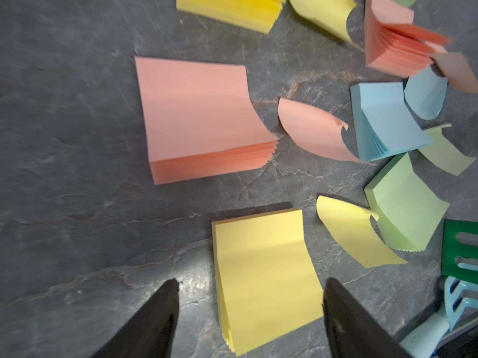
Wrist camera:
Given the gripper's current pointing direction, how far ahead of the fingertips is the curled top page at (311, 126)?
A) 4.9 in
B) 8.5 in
A)
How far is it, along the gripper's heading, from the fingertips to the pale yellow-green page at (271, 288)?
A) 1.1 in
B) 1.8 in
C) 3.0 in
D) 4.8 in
A)
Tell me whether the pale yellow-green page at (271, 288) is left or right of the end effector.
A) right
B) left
A)
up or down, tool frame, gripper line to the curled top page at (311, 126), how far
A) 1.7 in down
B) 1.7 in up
B)
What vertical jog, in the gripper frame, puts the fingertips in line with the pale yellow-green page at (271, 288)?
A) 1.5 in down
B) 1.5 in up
A)
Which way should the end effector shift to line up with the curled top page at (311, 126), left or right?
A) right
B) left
A)
